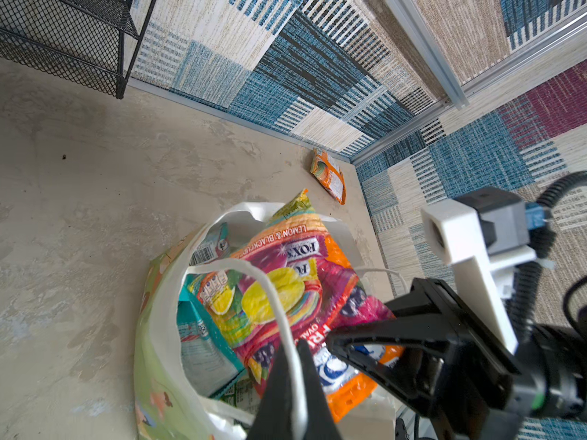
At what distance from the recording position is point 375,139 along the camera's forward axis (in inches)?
34.99

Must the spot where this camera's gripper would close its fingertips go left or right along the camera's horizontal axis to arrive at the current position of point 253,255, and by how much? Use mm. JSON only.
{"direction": "left", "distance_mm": 31}

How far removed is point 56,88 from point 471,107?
3.142 ft

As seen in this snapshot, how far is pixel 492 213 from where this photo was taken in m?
0.14

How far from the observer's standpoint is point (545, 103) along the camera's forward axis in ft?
1.99

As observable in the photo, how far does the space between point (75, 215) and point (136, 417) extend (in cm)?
24.5

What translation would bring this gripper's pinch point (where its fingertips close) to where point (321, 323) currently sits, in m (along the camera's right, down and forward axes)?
(0.021, 0.022, 0.085)

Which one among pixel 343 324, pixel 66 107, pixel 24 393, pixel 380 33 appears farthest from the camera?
pixel 380 33

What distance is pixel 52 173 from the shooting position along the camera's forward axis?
0.32 m

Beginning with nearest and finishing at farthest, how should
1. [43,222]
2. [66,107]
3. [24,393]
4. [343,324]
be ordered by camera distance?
[343,324] < [24,393] < [43,222] < [66,107]

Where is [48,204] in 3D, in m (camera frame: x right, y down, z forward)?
(-0.309, -0.019, 0.309)

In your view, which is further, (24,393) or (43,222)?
(43,222)

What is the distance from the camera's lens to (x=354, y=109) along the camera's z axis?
0.71 m

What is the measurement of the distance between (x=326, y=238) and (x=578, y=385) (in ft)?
0.59

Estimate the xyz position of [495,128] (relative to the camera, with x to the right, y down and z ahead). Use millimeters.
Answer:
(564, -239, 679)

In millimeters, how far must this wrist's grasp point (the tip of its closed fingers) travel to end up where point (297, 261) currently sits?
97

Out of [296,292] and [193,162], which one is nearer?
[296,292]

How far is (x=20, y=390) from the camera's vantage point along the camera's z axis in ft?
0.82

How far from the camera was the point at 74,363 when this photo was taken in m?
0.28

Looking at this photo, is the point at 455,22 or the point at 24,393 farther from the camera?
the point at 455,22

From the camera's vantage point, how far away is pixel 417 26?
1.450 ft

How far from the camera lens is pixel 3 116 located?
1.004 feet

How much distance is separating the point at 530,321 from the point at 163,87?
62.3 cm

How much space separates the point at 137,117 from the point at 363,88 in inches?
20.90

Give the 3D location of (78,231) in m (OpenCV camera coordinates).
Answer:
(-0.280, 0.014, 0.322)

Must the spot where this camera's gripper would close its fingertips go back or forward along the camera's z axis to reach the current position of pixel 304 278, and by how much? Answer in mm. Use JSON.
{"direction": "forward", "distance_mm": 92}

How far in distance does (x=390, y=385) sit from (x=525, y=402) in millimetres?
73
